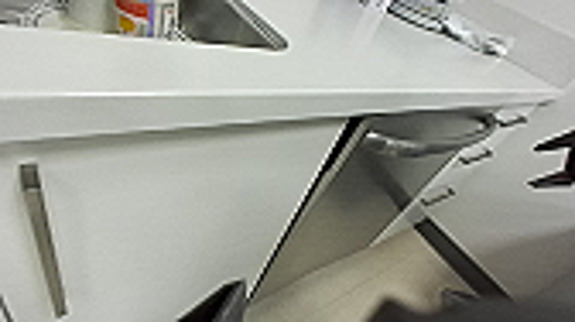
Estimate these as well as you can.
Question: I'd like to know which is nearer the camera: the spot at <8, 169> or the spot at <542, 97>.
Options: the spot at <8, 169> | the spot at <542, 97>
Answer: the spot at <8, 169>

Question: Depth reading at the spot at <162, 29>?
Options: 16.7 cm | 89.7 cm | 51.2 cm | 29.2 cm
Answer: 51.2 cm

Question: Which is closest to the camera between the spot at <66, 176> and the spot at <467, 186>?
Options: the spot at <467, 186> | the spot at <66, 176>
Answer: the spot at <66, 176>

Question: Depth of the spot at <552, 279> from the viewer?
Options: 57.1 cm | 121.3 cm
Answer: 121.3 cm

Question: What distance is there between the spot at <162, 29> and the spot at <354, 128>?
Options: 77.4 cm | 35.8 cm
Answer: 35.8 cm

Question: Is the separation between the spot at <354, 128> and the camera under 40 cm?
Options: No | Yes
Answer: No

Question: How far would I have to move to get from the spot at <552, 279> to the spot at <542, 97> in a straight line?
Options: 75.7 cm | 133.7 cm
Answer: 75.7 cm

